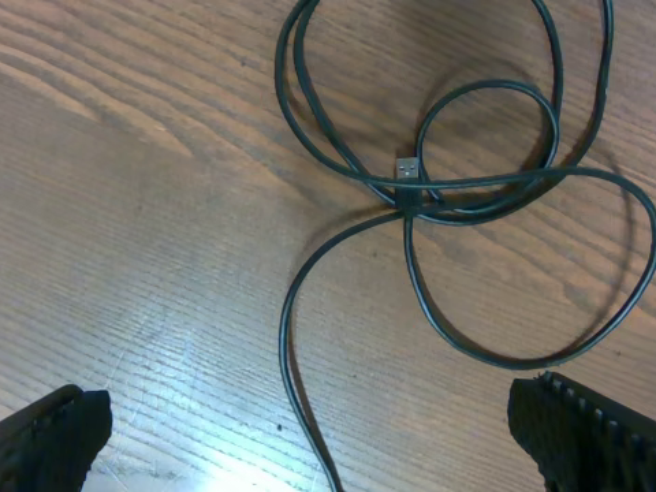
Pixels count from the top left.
how far away is the spot at 208,187 from the camera in this shot
In centimetres, please. A rough figure will do. Reply in plain English. -> Along the camera's viewing axis, the spot at 208,187 is 26 cm out.
What's the distance to the spot at 511,163 from the camera position? In centimetres, please. A rough figure will do. Reply in plain English. -> The spot at 511,163 has a depth from the camera of 28 cm.
Guess how far the spot at 487,271 is from the lens. In centimetres, please. A rough figure will do. Reply in plain English. -> Looking through the camera, the spot at 487,271 is about 28 cm away.
